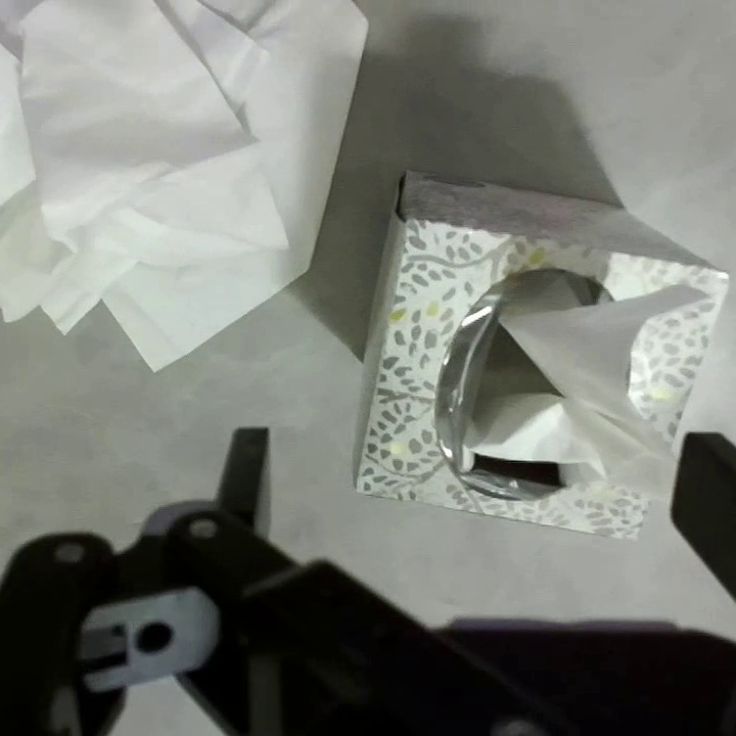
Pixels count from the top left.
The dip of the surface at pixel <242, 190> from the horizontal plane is 41 degrees.
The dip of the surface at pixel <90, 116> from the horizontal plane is 48 degrees.
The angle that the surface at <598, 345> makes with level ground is 74 degrees.
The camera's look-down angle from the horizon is 68 degrees.
